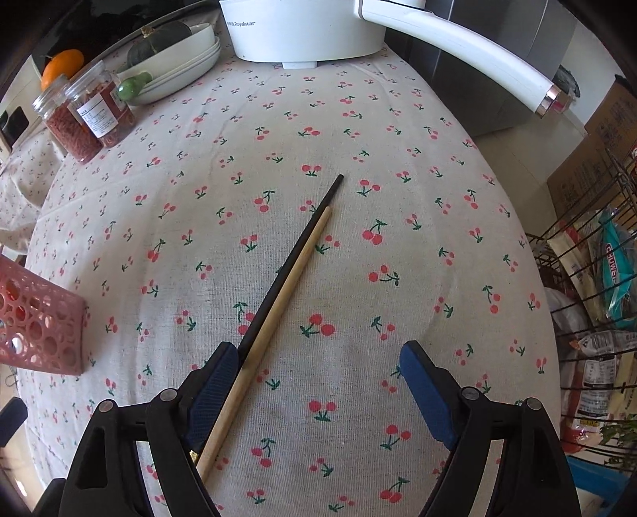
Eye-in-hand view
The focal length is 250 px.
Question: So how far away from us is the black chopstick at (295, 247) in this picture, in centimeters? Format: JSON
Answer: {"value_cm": 14.1}

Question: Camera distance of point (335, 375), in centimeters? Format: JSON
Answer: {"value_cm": 11.9}

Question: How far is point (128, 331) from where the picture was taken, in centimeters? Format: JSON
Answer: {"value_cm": 12.7}

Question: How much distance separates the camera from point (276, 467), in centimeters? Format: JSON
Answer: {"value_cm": 10.2}

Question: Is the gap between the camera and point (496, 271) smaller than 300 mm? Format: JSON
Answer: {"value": true}

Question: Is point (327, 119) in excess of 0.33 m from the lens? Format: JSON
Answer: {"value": false}

